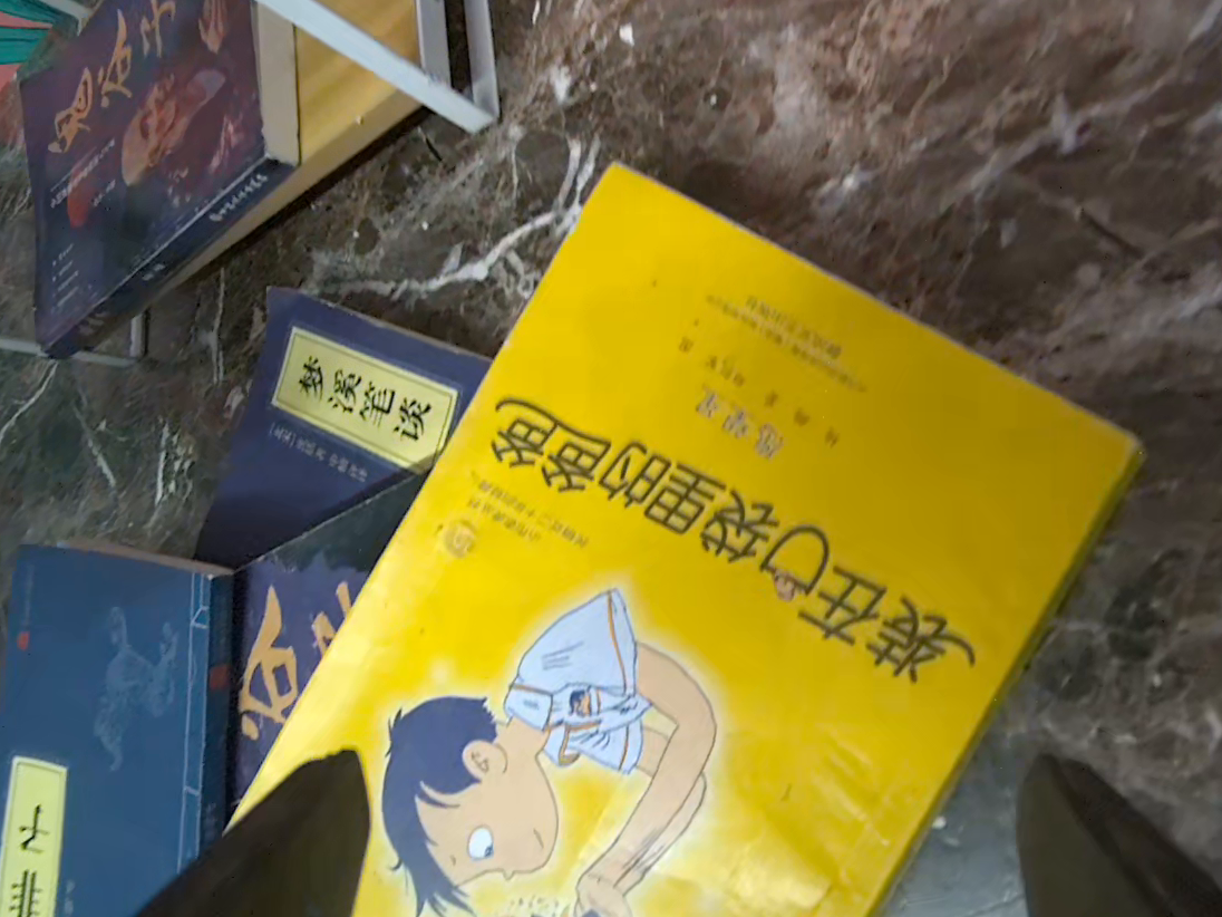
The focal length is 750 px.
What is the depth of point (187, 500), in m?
0.375
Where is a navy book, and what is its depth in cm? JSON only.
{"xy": [364, 392], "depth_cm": 27.8}
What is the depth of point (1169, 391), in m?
0.161
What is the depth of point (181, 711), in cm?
25.7
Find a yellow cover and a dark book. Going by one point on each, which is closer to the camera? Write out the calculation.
Yellow cover: pixel (728, 563), depth ≈ 18.1 cm
Dark book: pixel (155, 104), depth ≈ 33.4 cm
Depths: 18.1 < 33.4
Closer: yellow cover
